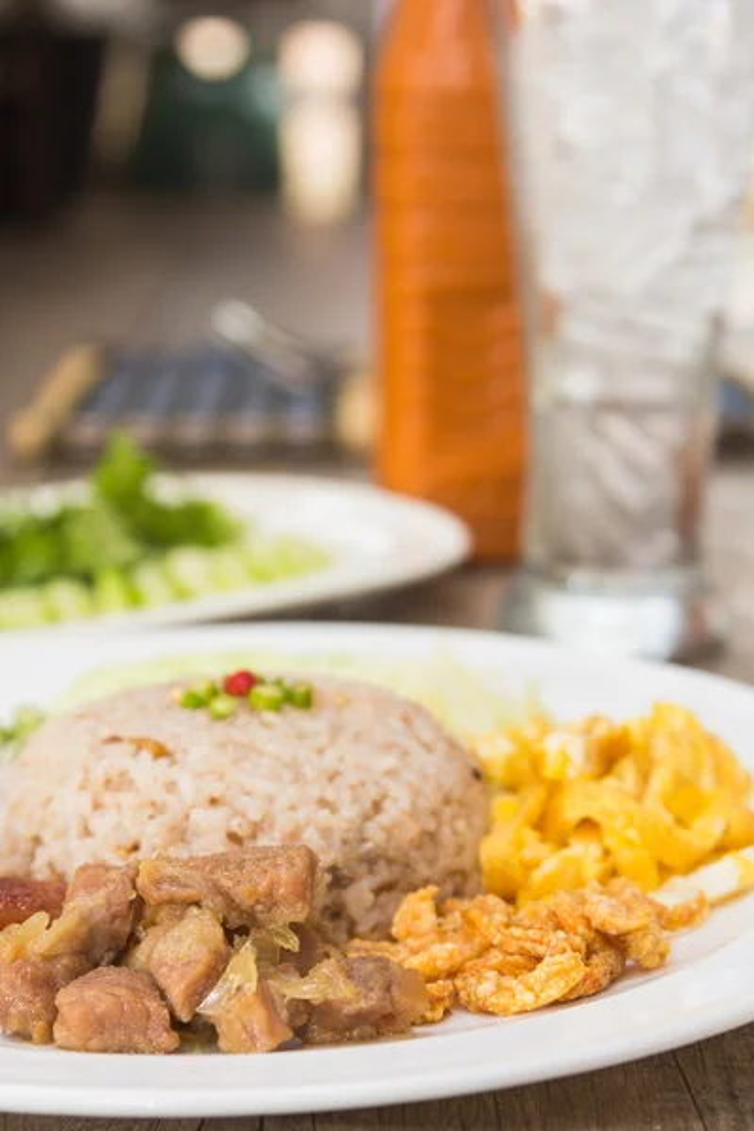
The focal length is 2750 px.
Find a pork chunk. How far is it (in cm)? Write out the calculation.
Position in the image: (236, 885)
Edges: (138, 881), (313, 886)
Span in the image = √((313 − 138)² + (886 − 881)²) = 175 px
True span ≈ 3.8 cm
Depth = focal length × true span / span in the image = 2750 × 3.8 / 175 = 59.7 cm
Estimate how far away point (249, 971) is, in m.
0.578
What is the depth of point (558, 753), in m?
0.700
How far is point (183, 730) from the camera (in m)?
0.699
